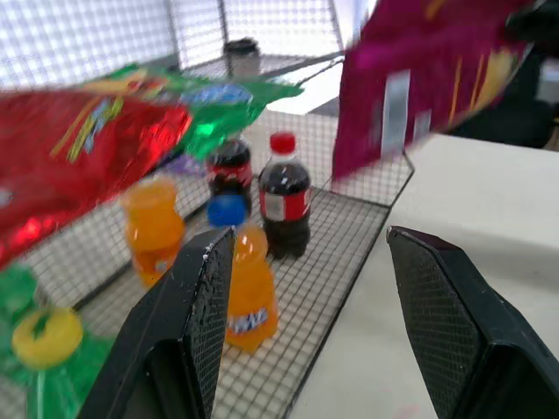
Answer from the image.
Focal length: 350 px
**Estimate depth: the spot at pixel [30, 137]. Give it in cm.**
17.9

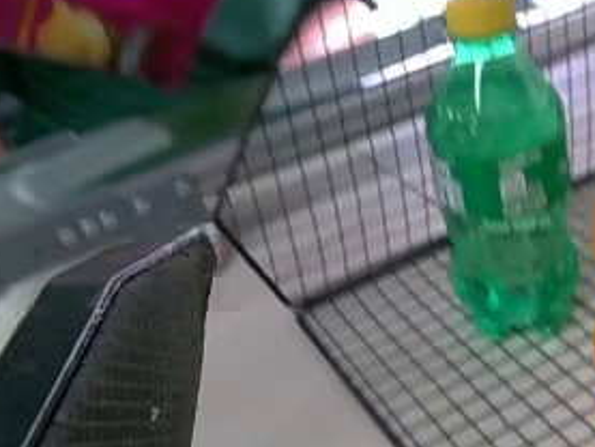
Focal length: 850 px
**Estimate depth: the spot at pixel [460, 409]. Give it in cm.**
36.1

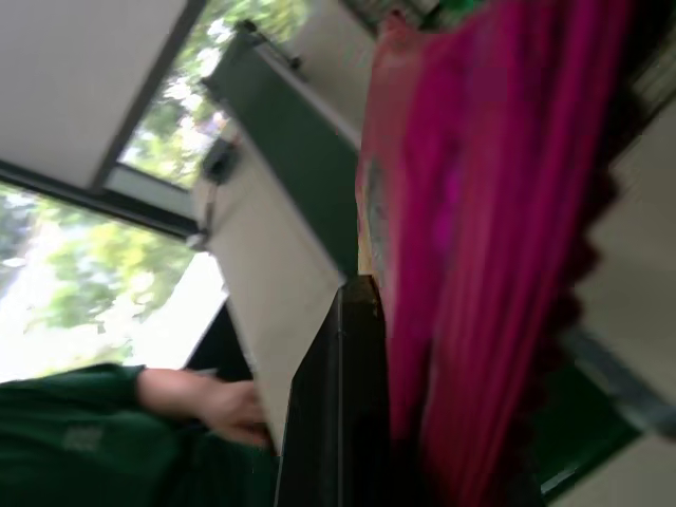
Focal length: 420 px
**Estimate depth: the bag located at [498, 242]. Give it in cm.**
5.4

